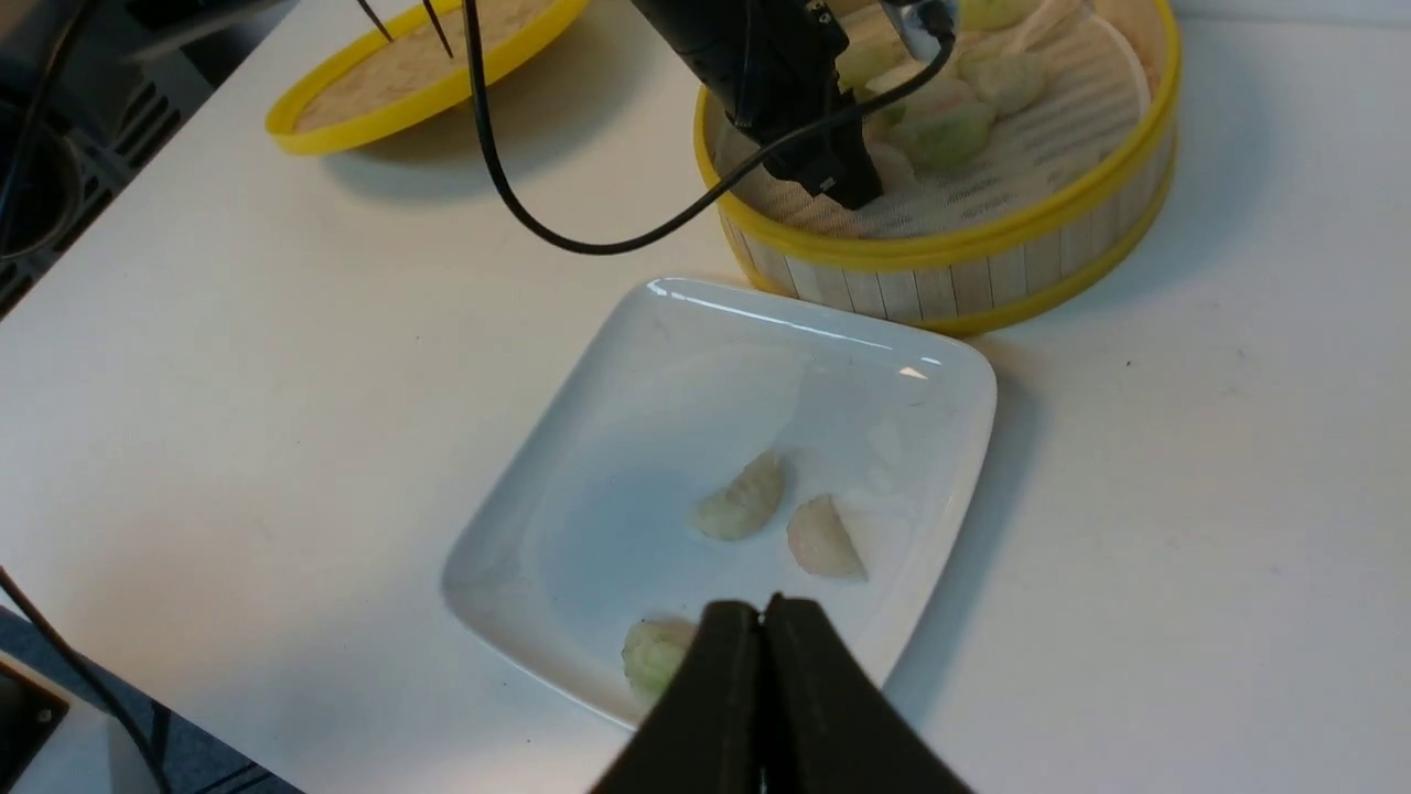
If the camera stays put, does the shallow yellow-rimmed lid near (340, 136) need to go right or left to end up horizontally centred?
Right.
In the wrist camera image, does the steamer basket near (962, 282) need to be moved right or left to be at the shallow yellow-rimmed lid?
Left.
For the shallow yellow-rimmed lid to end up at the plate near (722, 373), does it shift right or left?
Right.
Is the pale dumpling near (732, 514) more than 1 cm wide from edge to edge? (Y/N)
Y.
